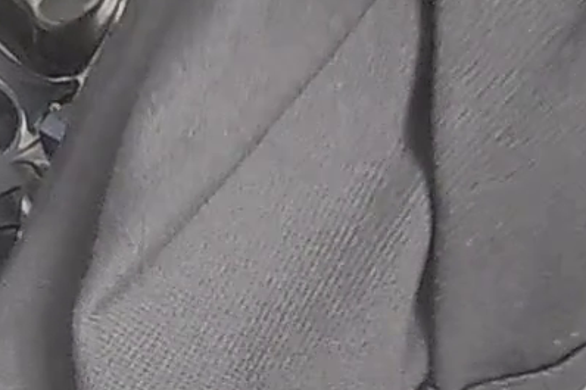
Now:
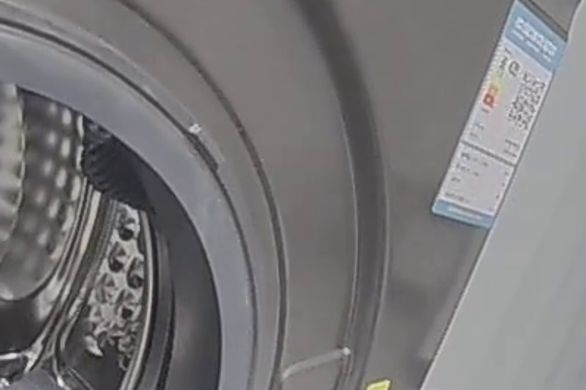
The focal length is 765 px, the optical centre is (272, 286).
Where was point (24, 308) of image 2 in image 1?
[76, 30]
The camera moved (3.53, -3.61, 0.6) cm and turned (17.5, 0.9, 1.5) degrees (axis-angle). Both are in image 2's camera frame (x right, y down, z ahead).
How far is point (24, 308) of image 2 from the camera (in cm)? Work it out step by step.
Same point in image 1: (76, 30)
Lens distortion: too large to triangulate
Depth ≈ 60.5 cm
